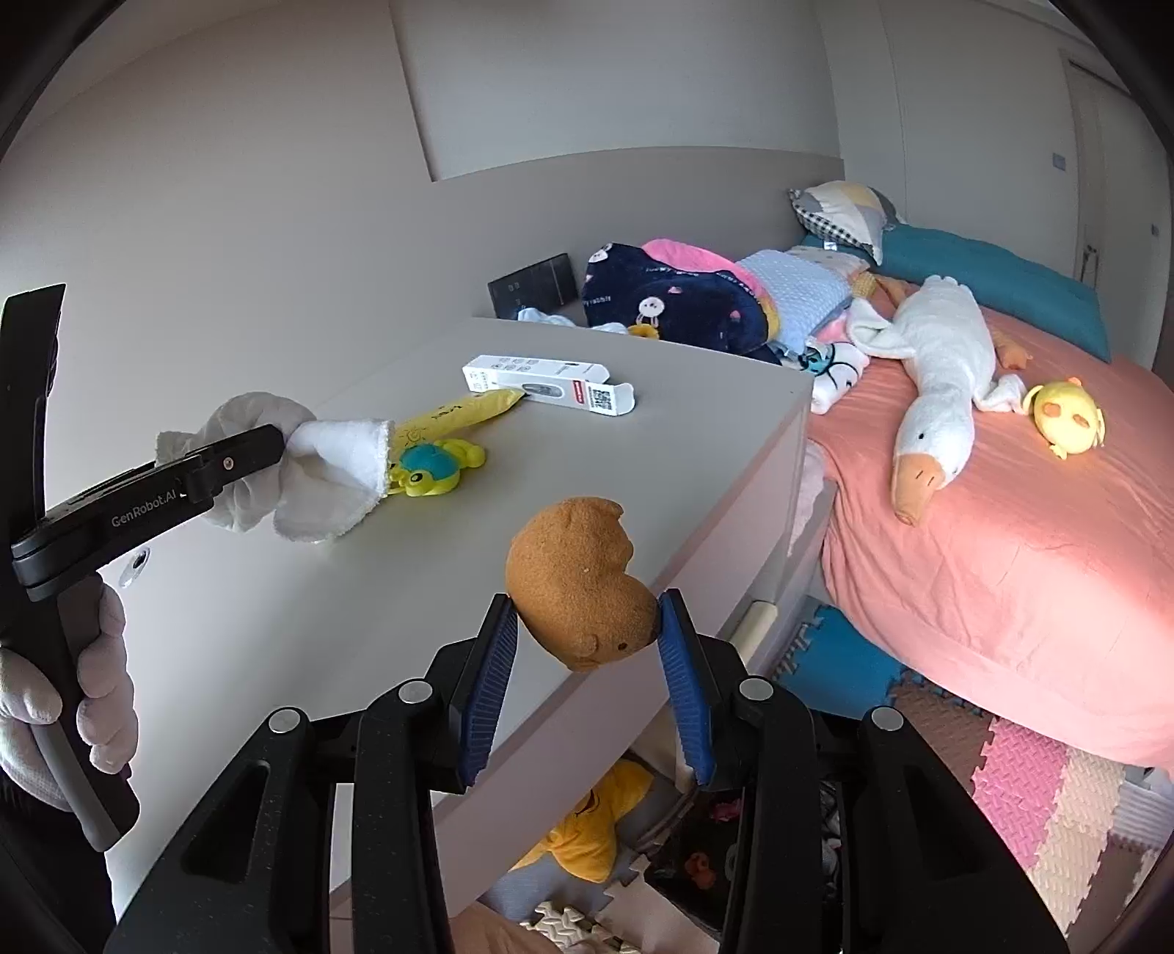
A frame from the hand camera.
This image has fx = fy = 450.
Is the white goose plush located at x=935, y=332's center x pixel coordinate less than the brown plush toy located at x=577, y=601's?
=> No.
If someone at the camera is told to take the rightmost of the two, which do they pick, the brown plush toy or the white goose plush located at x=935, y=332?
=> The white goose plush.
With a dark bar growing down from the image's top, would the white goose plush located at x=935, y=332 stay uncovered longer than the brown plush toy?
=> No.
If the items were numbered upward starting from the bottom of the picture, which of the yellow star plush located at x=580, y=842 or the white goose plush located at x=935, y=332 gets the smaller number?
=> The yellow star plush.
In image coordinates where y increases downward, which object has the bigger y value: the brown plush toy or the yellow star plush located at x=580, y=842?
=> The yellow star plush.
